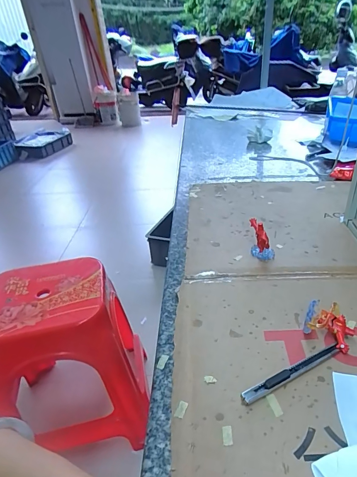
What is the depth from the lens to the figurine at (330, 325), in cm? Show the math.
Opposite edges: (310, 319), (348, 349)
Physical size parallel to the image plane ≈ 5.2 cm
Size in pixels = √((348 − 310)² + (349 − 319)²) = 48 px
Focal length ≈ 330 px
Distance = focal length × physical size ÷ size in pixels = 330 × 5.2 ÷ 48 = 35.8 cm
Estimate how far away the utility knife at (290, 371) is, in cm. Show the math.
Opposite edges: (242, 400), (337, 347)
Physical size parallel to the image plane ≈ 10.4 cm
Size in pixels = √((337 − 242)² + (400 − 347)²) = 109 px
Distance = focal length × physical size ÷ size in pixels = 330 × 10.4 ÷ 109 = 31.5 cm
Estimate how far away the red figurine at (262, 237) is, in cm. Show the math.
Opposite edges: (250, 219), (267, 260)
Physical size parallel to the image plane ≈ 6.4 cm
Size in pixels = √((267 − 250)² + (260 − 219)²) = 44 px
Distance = focal length × physical size ÷ size in pixels = 330 × 6.4 ÷ 44 = 48.0 cm
